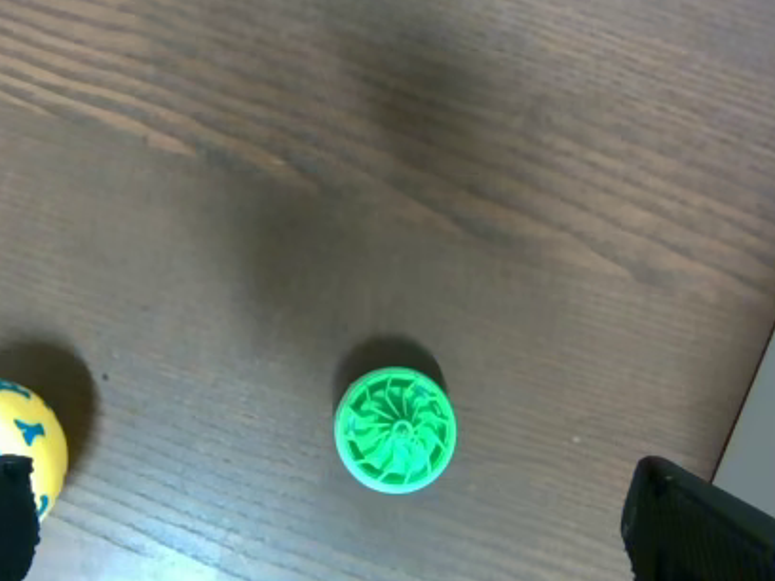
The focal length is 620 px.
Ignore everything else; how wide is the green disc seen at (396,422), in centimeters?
5.0
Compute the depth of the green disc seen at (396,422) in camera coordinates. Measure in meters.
0.258
